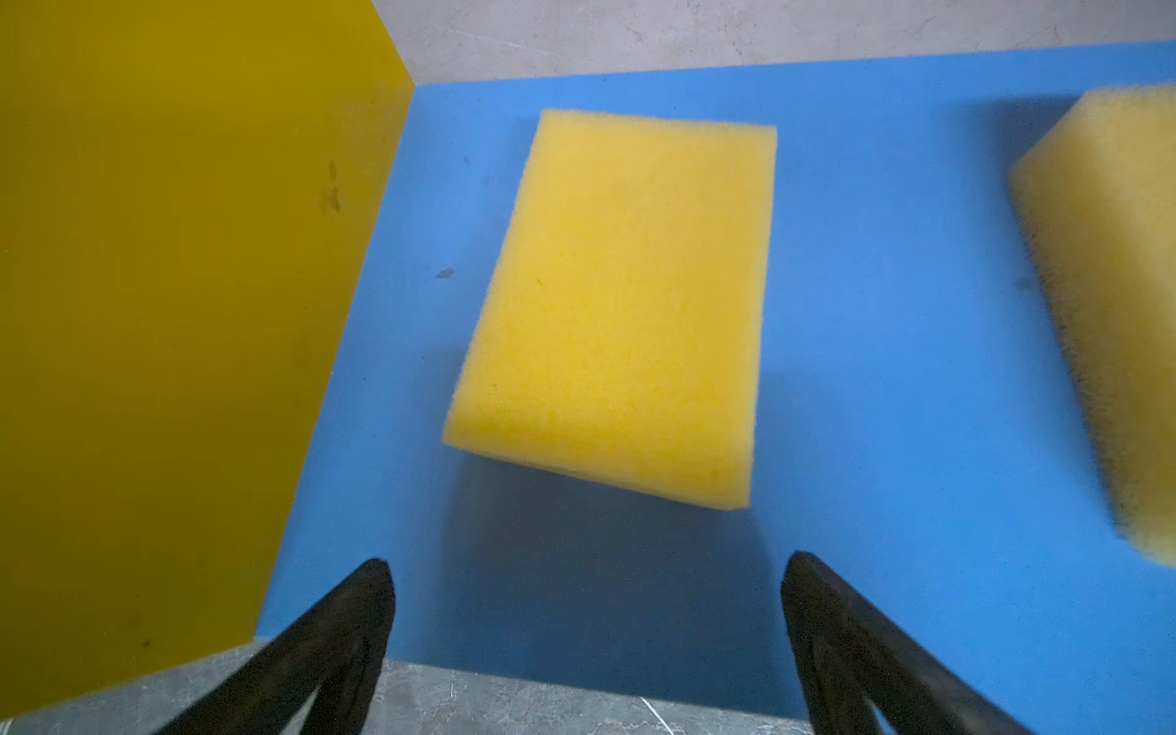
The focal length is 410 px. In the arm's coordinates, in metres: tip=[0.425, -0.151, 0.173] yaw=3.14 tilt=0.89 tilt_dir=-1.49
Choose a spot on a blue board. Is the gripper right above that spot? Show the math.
Blue board: pixel (928, 473)
Going straight down, the gripper lands at: (590, 581)
Gap right in the picture: about 0.090 m
Gap up in the picture: about 0.024 m
Picture right, in the arm's axes = (cos(yaw), sin(yaw)) = (cos(3.14), sin(3.14)) = (-1.000, 0.002)
Picture up, in the arm's axes = (-sin(yaw), cos(yaw)) = (-0.002, -1.000)
Move = gap right * picture right + gap up * picture up = 0.090 * (-1.000, 0.002) + 0.024 * (-0.002, -1.000) = (-0.090, -0.024) m
New position = tip + move = (0.425, -0.151) + (-0.090, -0.024) = (0.335, -0.175) m
Distance to move = sqrt((-0.090)^2 + (-0.024)^2) = 0.093 m
Lined up (within 0.02 m)? 0.093 >= 0.02, so no
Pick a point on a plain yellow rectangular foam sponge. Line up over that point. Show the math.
Plain yellow rectangular foam sponge: pixel (610, 381)
Going straight down, the gripper lands at: (590, 581)
Gap right in the picture: about 0.008 m
Gap up in the picture: about 0.042 m
Picture right, in the arm's axes = (cos(yaw), sin(yaw)) = (cos(3.14), sin(3.14)) = (-1.000, 0.002)
Picture up, in the arm's axes = (-sin(yaw), cos(yaw)) = (-0.002, -1.000)
Move = gap right * picture right + gap up * picture up = 0.008 * (-1.000, 0.002) + 0.042 * (-0.002, -1.000) = (-0.008, -0.042) m
New position = tip + move = (0.425, -0.151) + (-0.008, -0.042) = (0.417, -0.193) m
Distance to move = sqrt((-0.008)^2 + (-0.042)^2) = 0.043 m
Lined up to begin with (within 0.02 m)? 0.043 >= 0.02, so no
